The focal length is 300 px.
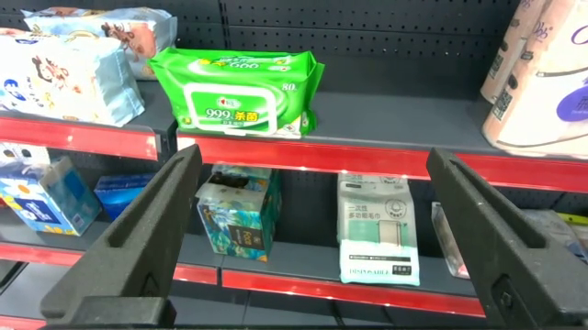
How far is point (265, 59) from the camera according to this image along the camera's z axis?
14.80 inches

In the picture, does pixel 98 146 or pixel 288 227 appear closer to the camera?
pixel 98 146

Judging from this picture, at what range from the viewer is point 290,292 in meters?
0.672

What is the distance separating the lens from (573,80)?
1.065 ft

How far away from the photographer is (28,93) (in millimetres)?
418

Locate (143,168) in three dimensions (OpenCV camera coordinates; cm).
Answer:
(-39.8, -0.6, 80.2)

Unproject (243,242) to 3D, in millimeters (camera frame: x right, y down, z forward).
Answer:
(-107, 155, 652)

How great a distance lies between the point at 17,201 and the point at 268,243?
581 mm

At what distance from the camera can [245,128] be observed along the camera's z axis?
1.288ft

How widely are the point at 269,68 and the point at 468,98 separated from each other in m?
0.352

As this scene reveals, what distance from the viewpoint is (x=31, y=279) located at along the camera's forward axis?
107.6 cm

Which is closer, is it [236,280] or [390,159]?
[390,159]

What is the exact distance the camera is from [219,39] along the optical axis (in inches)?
24.47

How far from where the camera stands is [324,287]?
2.178 ft

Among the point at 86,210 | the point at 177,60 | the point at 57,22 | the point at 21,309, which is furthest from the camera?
the point at 21,309

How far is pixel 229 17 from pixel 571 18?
0.518 meters

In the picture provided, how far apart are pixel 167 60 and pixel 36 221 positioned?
2.131 feet

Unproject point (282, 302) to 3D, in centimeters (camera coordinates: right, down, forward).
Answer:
(-3.5, 40.8, 93.8)

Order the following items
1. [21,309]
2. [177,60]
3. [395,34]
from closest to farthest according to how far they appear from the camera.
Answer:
[177,60] → [395,34] → [21,309]

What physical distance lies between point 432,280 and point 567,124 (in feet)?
1.454

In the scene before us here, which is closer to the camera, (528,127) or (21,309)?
(528,127)

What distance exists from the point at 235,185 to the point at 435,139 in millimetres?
381

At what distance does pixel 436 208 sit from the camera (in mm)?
799
